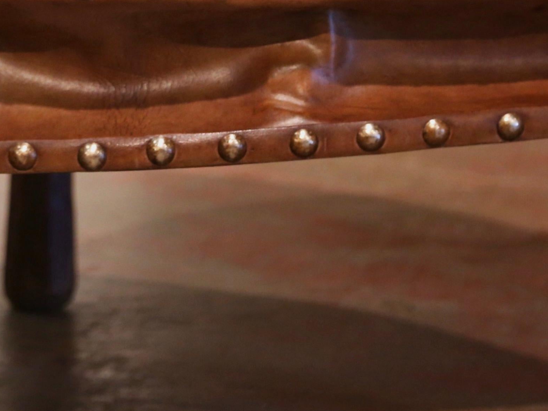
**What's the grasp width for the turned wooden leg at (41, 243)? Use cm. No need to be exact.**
about 6 centimetres

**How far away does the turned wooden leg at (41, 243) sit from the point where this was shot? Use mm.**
about 1981 millimetres

